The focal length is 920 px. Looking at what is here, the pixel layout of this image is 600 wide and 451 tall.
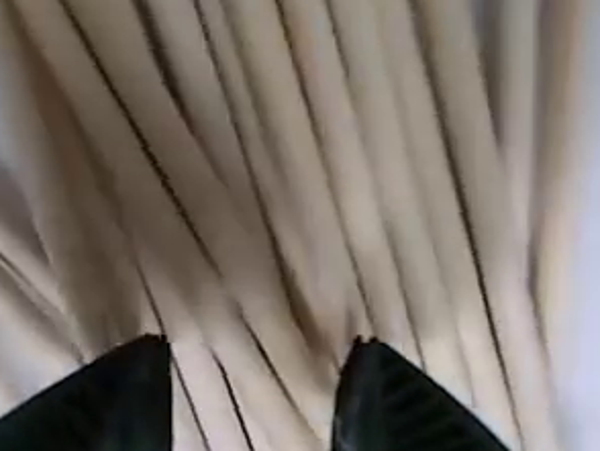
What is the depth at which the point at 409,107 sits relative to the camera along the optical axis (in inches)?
5.40

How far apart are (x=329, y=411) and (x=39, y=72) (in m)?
0.071

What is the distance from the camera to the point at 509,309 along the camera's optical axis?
152 mm

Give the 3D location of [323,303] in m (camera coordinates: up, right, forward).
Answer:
(-0.012, 0.004, 0.147)

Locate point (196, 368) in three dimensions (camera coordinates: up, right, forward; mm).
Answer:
(-23, -17, 147)

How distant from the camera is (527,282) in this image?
15.4 cm

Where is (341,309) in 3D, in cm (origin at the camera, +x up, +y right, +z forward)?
(-1.3, 0.7, 14.8)

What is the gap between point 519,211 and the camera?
14.7cm

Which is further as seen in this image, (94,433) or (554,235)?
(554,235)

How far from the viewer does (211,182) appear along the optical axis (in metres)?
0.136

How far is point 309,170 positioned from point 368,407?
0.126 feet

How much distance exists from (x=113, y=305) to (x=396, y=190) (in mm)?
47

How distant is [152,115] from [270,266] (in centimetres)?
3.0

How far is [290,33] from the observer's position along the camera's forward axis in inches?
5.23

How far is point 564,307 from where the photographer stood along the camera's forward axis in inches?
6.06

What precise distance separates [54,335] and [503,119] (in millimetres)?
76

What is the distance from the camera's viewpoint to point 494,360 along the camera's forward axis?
0.156 m

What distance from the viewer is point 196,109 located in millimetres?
133
